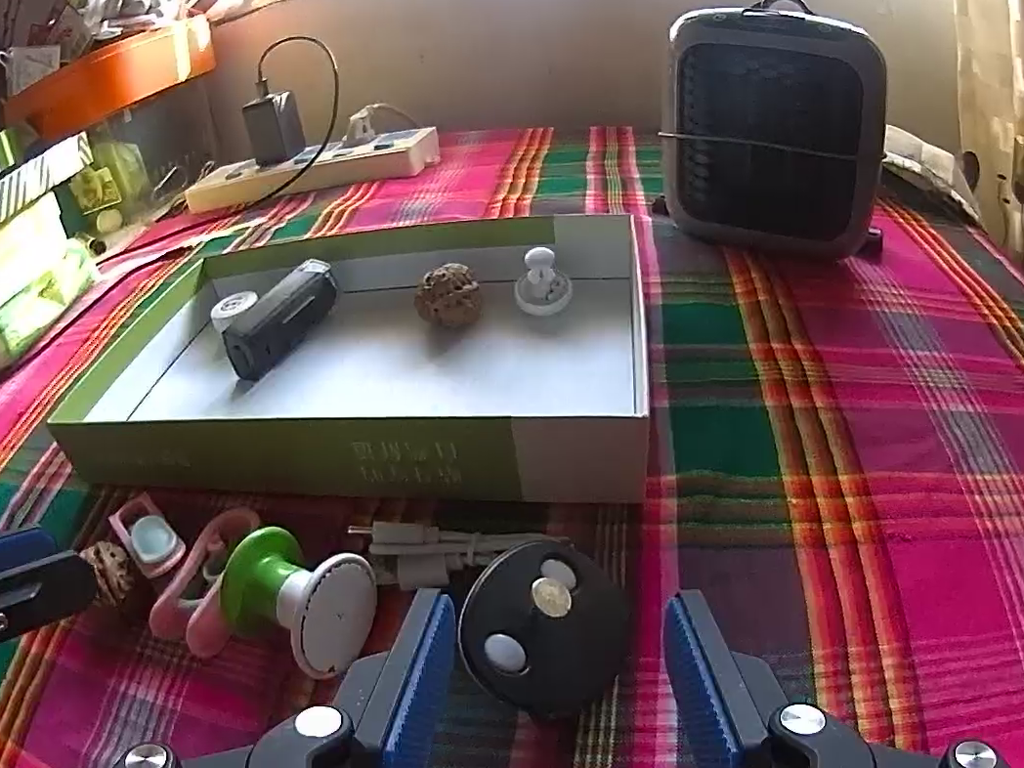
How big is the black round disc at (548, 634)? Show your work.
True size ≈ 4.2 cm
Opposite edges: (497, 556), (593, 703)
Size in pixels = sqrt((593 - 497)^2 + (703 - 556)^2) = 176 px
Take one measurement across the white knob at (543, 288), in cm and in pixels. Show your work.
True size ≈ 2.8 cm
Opposite edges: (534, 316), (555, 256)
Size in pixels = sqrt((555 - 534)^2 + (316 - 256)^2) = 64 px
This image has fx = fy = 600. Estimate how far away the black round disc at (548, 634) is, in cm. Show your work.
Depth = focal length * true size / size in pixels = 600 * 4.2 / 176 = 14.3 cm
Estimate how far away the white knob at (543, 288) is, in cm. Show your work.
Depth = focal length * true size / size in pixels = 600 * 2.8 / 64 = 26.2 cm
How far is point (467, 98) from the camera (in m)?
0.574
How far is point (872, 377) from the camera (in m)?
0.220
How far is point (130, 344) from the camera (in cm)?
23.5
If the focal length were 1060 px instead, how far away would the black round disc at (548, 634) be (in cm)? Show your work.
Depth = focal length * true size / size in pixels = 1060 * 4.2 / 176 = 25.3 cm
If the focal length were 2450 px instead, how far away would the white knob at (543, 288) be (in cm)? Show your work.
Depth = focal length * true size / size in pixels = 2450 * 2.8 / 64 = 107.2 cm
